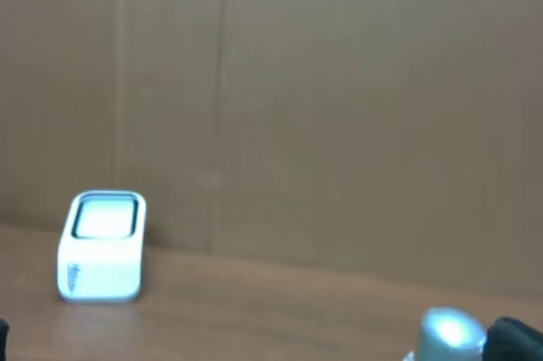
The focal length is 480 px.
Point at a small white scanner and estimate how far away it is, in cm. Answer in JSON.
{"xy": [103, 232], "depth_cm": 54.4}
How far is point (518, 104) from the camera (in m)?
0.55
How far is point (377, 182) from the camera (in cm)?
60.3
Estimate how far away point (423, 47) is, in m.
0.56
